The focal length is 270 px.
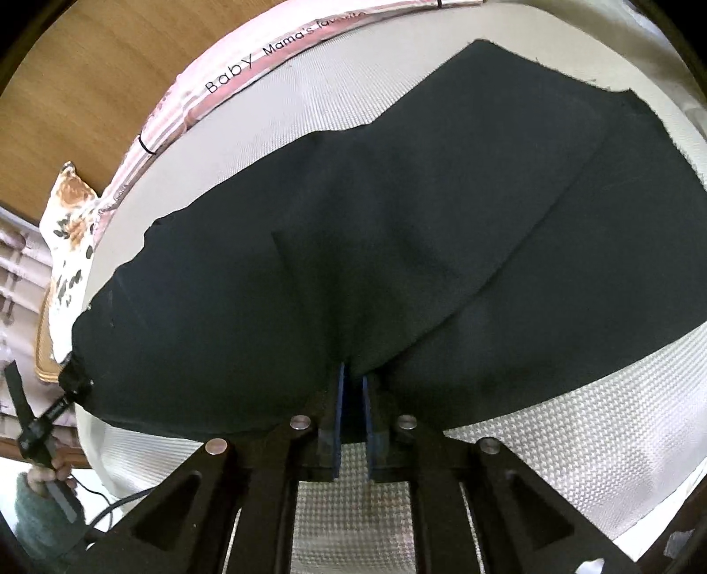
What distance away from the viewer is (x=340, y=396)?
0.095 meters

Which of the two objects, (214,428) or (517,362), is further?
(214,428)

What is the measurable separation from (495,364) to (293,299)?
4.12 inches

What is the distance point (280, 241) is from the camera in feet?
0.510

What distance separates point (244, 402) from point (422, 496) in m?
0.116

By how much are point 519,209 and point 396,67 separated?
21.3 cm

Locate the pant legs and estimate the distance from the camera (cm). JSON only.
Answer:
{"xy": [398, 221], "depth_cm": 13.2}

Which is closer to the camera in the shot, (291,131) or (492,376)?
(492,376)

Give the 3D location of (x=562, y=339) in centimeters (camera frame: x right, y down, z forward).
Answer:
(9.5, 1.8, 9.4)

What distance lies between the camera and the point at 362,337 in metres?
0.124

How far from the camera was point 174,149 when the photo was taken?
0.369 meters

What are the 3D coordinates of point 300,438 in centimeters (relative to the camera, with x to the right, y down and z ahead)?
(-1.6, 4.3, 7.5)

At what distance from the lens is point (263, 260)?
15.6cm

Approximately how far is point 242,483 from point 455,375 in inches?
3.68

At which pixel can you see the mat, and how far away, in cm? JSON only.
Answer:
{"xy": [553, 442], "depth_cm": 8.7}

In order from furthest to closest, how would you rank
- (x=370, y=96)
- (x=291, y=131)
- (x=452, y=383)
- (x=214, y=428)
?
(x=291, y=131) → (x=370, y=96) → (x=214, y=428) → (x=452, y=383)

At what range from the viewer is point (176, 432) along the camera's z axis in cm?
15.1

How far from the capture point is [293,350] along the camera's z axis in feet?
0.442

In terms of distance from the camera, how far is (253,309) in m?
0.149
